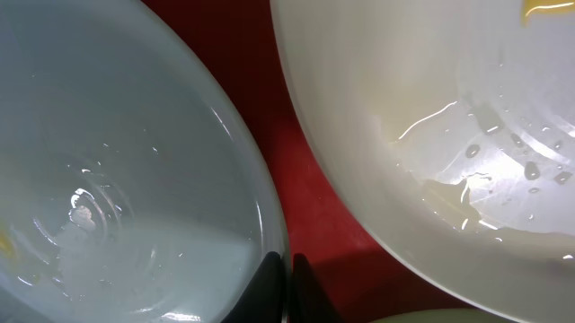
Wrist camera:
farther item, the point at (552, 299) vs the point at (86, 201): point at (86, 201)
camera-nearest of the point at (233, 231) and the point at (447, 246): point at (447, 246)
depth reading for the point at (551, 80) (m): 0.077
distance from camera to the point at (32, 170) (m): 0.118
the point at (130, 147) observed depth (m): 0.108
